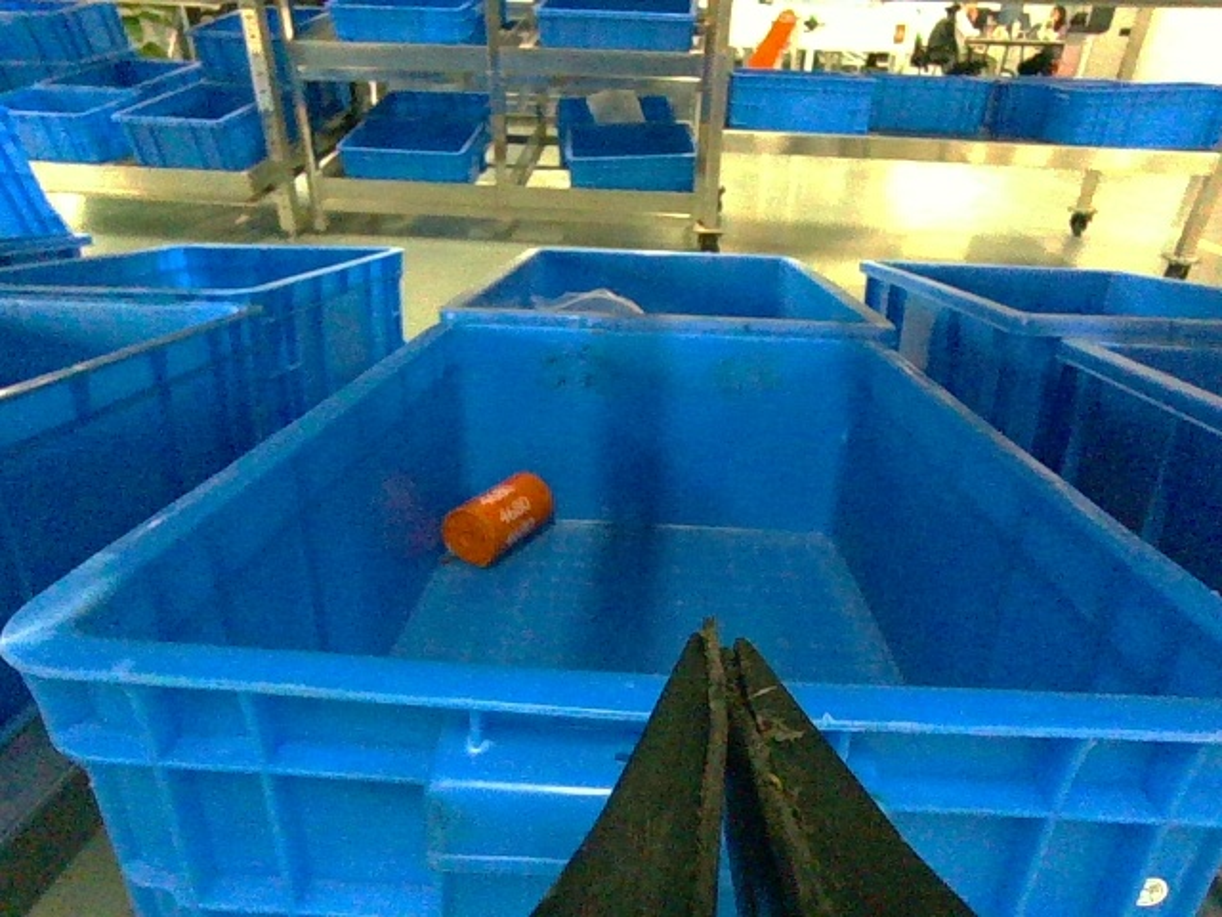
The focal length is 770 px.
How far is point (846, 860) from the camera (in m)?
0.064
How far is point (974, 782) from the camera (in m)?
0.182
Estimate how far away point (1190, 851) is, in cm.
19.4
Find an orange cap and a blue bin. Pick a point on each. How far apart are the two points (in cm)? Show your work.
Orange cap: at (489, 524), depth ≈ 53.4 cm
Blue bin: at (273, 673), depth ≈ 17.4 cm
Difference in the image plane ≈ 1.7 cm
Depth difference = 53.4 − 17.4 = 36.0 cm
Distance = √(difference in the image plane² + depth difference²) = √(1.7² + 36.0²) = 36.0 cm
